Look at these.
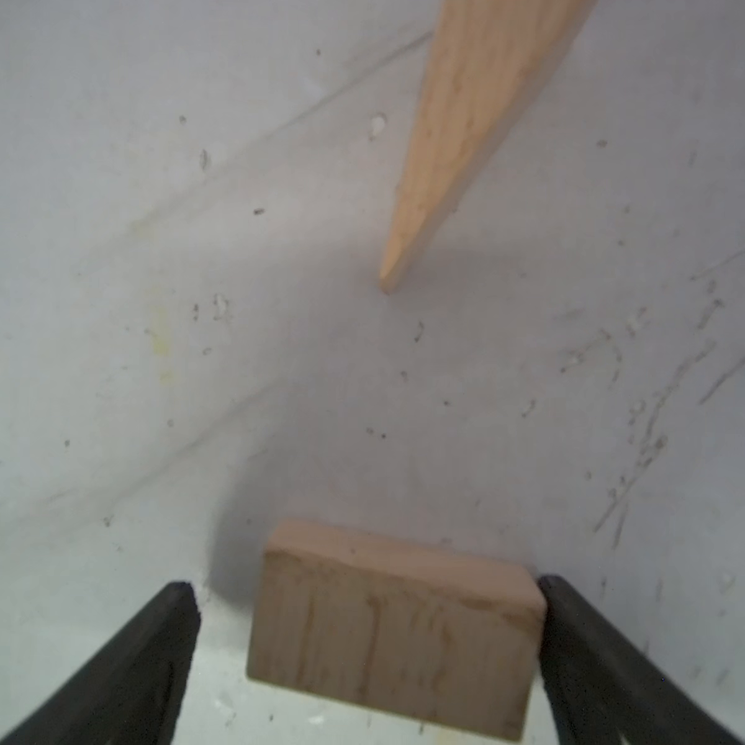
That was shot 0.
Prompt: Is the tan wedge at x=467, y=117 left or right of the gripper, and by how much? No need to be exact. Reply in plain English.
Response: 2 centimetres to the right to line up with the tan wedge at x=467, y=117.

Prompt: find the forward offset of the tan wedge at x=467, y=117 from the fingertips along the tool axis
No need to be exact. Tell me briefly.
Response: Around 4 centimetres forward.

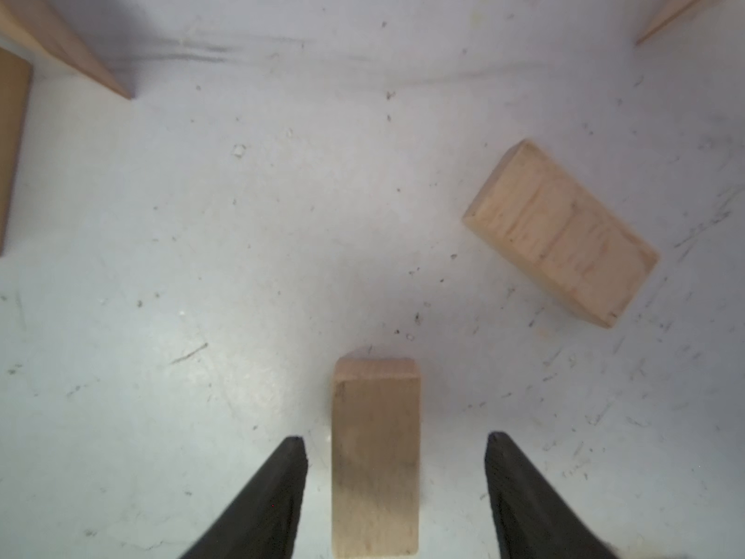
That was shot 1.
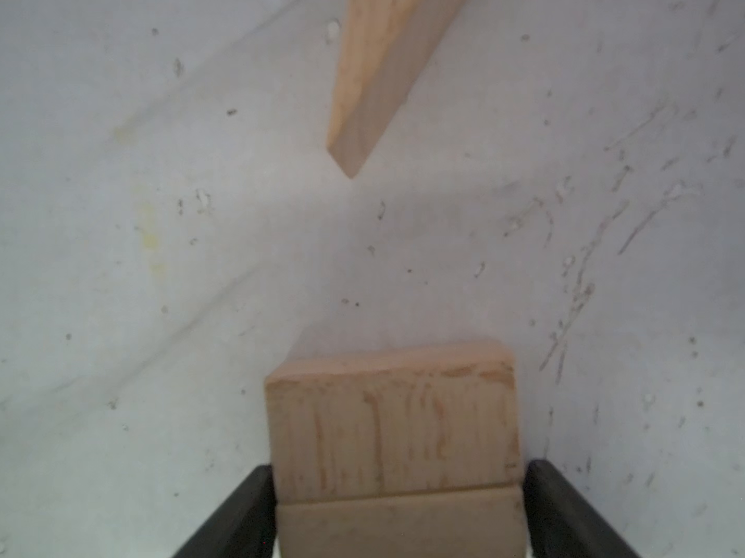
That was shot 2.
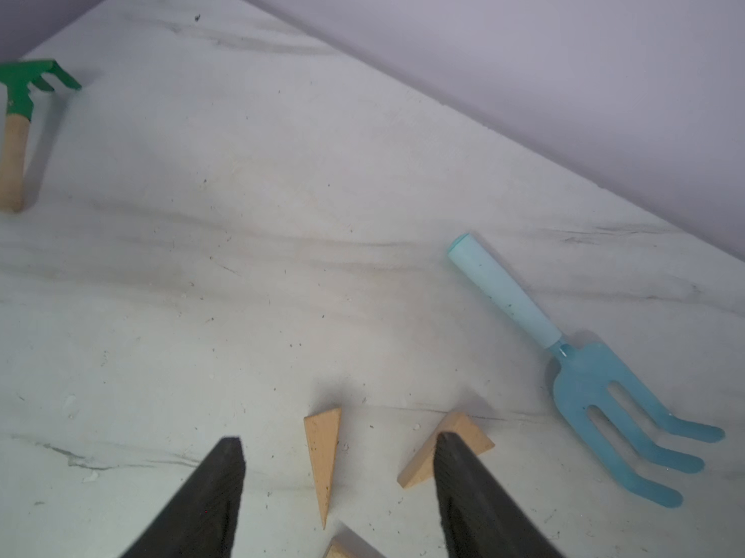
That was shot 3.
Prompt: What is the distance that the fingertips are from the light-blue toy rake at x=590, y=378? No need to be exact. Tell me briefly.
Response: The gap is 25 centimetres.

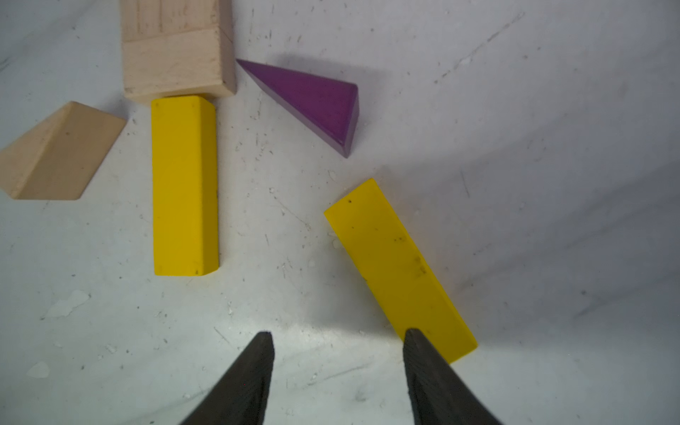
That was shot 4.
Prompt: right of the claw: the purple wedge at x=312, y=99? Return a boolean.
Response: false

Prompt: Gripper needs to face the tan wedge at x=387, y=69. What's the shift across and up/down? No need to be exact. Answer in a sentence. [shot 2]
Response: Move 0 centimetres to the left and 9 centimetres up to align with the tan wedge at x=387, y=69.

